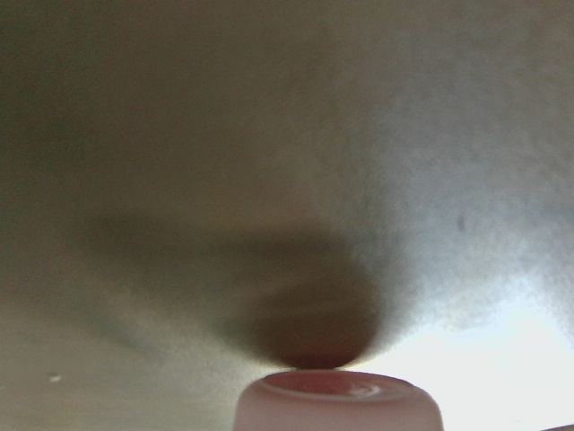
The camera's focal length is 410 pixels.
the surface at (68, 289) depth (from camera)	0.082 m
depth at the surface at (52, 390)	0.153 m
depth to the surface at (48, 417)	0.202 m
